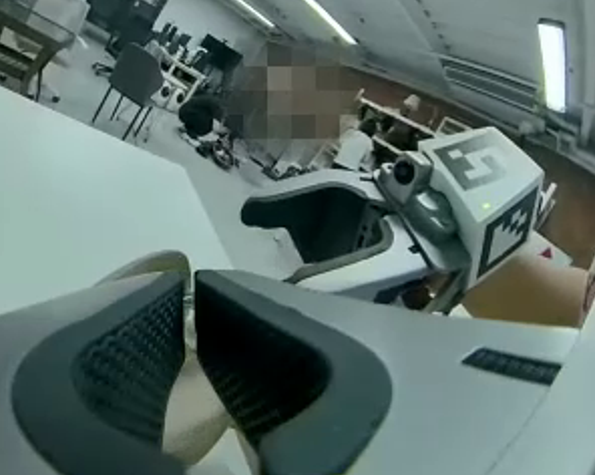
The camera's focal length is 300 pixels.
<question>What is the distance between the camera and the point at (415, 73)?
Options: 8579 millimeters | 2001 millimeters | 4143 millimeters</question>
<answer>4143 millimeters</answer>
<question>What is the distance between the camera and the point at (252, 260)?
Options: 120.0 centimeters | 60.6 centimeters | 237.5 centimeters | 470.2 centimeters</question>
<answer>237.5 centimeters</answer>
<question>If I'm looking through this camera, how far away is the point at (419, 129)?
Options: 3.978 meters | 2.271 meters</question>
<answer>3.978 meters</answer>
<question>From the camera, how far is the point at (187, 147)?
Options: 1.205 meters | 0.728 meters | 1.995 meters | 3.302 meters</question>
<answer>3.302 meters</answer>
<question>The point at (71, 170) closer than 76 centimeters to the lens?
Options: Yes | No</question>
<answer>Yes</answer>
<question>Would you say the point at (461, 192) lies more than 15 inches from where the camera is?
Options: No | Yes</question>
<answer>No</answer>
